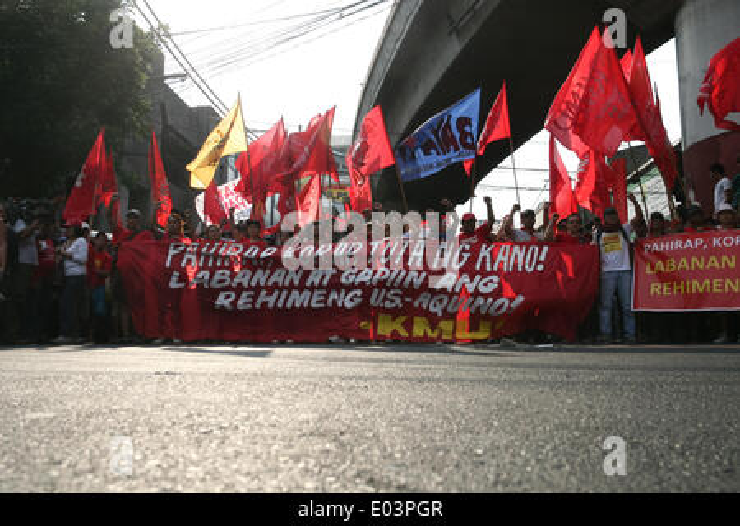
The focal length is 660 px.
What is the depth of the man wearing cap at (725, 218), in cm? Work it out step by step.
Opposite edges: (727, 204), (727, 229)
Actual size ≈ 32.0 cm
Size in the image = 229 − 204 = 25 px
Depth = focal length × actual size ÷ size in the image = 660 × 32.0 ÷ 25 = 844.8 cm
